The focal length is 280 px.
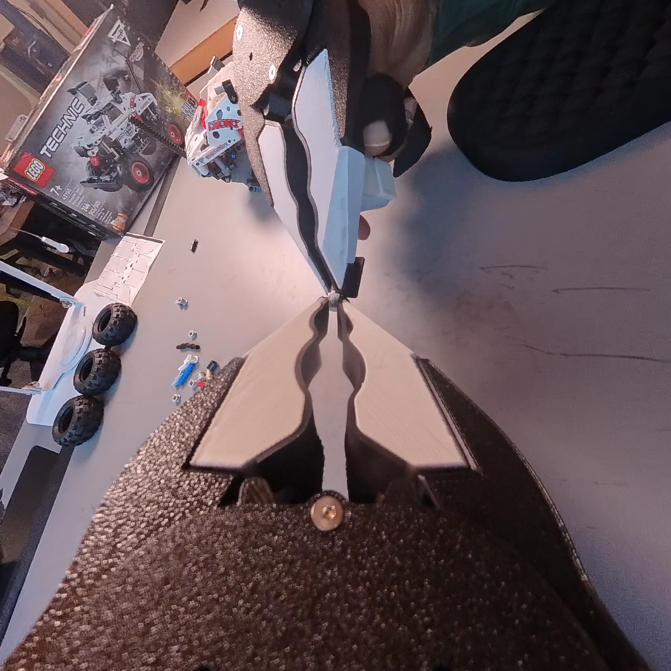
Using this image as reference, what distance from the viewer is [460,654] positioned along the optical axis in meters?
0.04

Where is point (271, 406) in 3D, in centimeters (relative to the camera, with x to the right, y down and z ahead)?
(-1.8, 2.0, 7.9)

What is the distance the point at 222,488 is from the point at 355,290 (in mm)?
114

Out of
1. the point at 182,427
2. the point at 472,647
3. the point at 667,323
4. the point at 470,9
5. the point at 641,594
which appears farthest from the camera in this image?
the point at 470,9

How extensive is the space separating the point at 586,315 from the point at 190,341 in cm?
32.7

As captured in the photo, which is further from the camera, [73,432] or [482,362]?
[73,432]

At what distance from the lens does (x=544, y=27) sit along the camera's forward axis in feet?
0.63

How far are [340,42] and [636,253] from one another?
0.17 metres

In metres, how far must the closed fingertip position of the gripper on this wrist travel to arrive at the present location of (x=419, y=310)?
0.07

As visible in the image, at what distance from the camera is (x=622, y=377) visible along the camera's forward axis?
134 mm

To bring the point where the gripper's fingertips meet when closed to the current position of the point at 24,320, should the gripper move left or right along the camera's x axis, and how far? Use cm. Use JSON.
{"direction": "left", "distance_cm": 192.2}

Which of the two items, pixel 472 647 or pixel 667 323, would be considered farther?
pixel 667 323

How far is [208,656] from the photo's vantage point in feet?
0.12

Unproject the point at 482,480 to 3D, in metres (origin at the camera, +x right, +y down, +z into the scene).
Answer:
(0.032, 0.032, 0.062)

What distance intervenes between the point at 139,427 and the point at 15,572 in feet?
0.74

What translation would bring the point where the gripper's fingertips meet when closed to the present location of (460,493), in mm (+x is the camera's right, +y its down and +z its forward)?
(26, 48, -93)

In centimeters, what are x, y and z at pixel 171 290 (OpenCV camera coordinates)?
(-20.5, -5.6, 35.1)

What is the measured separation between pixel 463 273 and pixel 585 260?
0.202 ft

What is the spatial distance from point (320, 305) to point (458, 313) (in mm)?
99

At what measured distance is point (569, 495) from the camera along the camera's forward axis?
130mm

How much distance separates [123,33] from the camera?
38.2 centimetres

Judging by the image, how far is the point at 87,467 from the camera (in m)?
0.32

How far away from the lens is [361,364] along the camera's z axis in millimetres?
96

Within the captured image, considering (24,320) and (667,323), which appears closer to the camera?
(667,323)

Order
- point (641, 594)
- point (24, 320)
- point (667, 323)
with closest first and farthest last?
1. point (641, 594)
2. point (667, 323)
3. point (24, 320)

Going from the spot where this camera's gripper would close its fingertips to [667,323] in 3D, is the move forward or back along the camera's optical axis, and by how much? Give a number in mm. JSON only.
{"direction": "back", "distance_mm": 20}

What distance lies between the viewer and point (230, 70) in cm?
25.8
